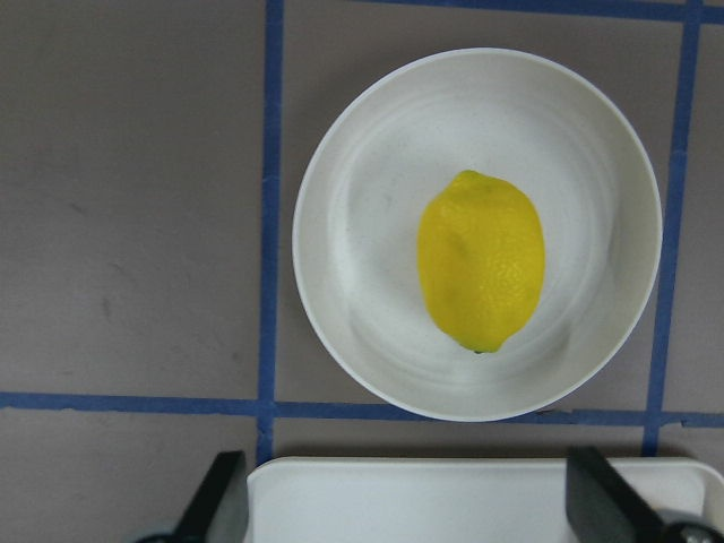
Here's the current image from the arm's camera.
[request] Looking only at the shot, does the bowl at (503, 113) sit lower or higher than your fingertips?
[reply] In the shot, the bowl at (503, 113) appears higher than the fingertips.
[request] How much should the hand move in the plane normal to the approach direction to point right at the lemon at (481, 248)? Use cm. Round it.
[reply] In the gripper frame, pointing the fingers straight at the lemon at (481, 248) calls for a shift of 4 centimeters to the right and 6 centimeters up.
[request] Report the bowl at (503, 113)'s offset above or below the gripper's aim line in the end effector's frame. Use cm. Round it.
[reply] The TCP, moving up or down in the end effector's frame to center on the bowl at (503, 113), needs to go 13 centimeters up.
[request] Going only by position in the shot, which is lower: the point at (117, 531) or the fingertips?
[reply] In the shot, the point at (117, 531) appears lower than the fingertips.
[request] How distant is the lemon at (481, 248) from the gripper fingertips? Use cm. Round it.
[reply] The fingertips are 11 centimeters from the lemon at (481, 248).
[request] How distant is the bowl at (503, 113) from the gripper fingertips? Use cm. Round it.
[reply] The fingertips are 21 centimeters from the bowl at (503, 113).
